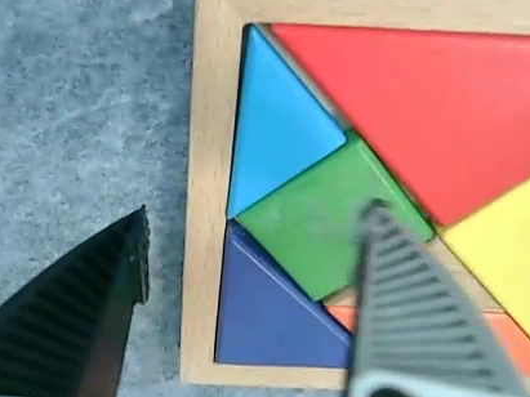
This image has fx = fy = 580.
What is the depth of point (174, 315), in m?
0.170
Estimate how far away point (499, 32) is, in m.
0.119
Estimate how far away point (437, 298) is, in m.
0.095
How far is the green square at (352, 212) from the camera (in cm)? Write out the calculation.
Actual size ≈ 3.5 cm
Endpoints: (281, 266), (394, 181)
Size in the image = √((394 - 281)² + (266 - 181)²) = 141 px
Distance from the camera = focal length · actual size / size in the image = 580 · 3.5 / 141 = 14.4 cm
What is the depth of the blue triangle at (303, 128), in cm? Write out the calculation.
Actual size ≈ 2.4 cm
Endpoints: (237, 122), (344, 133)
Size in the image = √((344 - 237)² + (133 - 122)²) = 108 px
Distance from the camera = focal length · actual size / size in the image = 580 · 2.4 / 108 = 12.9 cm
